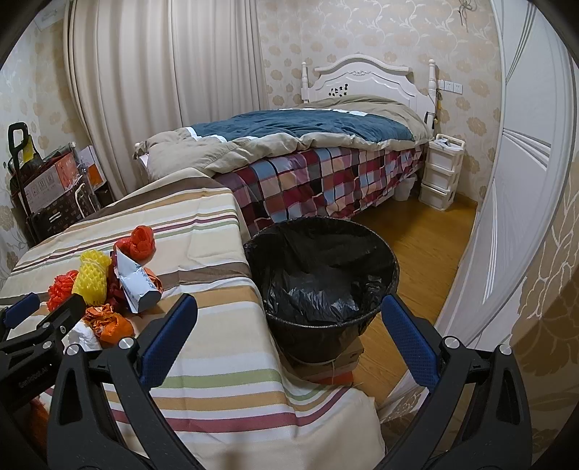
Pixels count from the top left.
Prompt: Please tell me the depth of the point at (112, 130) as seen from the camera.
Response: 1.312 m

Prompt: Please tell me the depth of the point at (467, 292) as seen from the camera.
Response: 0.454 m

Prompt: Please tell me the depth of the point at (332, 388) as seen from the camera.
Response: 0.270 m

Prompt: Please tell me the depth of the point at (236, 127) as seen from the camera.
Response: 1.036 m

